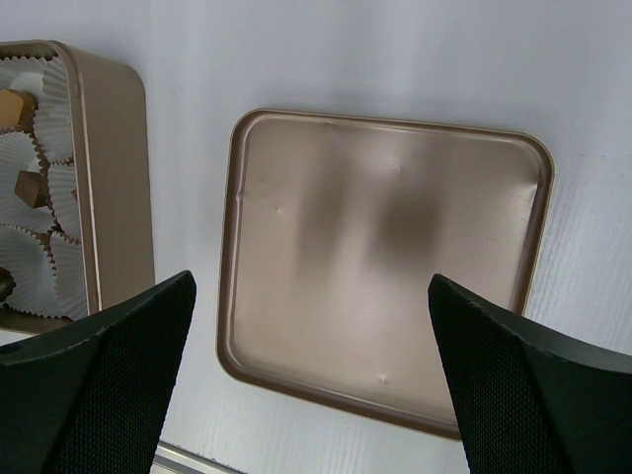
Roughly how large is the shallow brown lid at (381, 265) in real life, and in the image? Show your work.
Actual size ≈ 19.1 cm
Edge pixels: (223, 234), (527, 294)
Size in the image = √((527 - 223)² + (294 - 234)²) = 310 px
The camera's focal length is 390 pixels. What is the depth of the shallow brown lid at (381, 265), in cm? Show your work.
Depth = focal length × actual size / size in the image = 390 × 19.1 / 310 = 24.0 cm
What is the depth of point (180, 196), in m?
0.272
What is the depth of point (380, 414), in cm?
25.4
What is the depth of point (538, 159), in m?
0.206
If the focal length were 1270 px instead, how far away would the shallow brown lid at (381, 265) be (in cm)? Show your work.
Depth = focal length × actual size / size in the image = 1270 × 19.1 / 310 = 78.2 cm
